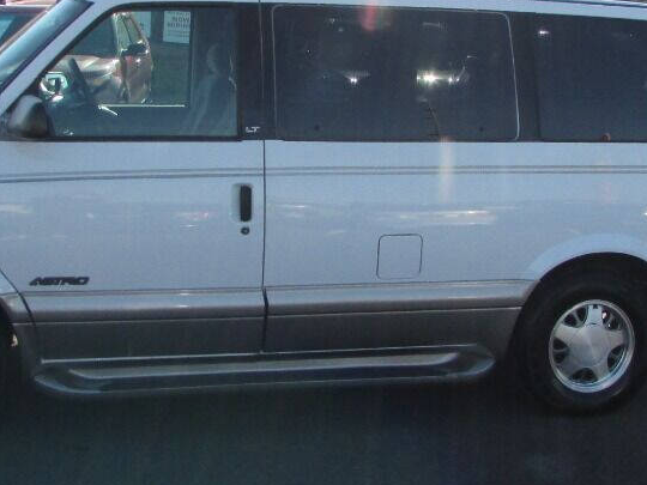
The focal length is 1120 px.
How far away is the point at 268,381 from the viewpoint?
16.2ft

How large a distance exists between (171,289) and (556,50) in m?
2.12

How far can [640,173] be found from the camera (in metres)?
5.26

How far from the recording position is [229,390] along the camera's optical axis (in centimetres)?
493

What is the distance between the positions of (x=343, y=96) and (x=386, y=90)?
0.68 feet

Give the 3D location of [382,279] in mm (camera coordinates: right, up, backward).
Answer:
(265, -161, -5002)

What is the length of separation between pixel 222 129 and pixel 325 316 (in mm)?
941

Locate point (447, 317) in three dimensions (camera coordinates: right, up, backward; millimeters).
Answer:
(565, -339, -5122)

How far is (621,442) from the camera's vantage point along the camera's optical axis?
5221 mm

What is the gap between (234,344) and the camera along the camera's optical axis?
16.2 ft

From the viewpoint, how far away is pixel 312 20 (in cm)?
493

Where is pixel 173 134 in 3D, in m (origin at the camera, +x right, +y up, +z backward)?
(-0.64, 0.46, -4.77)

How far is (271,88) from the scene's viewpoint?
4.85 metres

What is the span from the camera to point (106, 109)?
4825mm

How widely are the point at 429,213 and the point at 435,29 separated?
86cm

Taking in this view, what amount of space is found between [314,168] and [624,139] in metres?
1.55

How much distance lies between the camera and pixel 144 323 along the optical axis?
15.8 feet

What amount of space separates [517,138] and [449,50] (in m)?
0.51
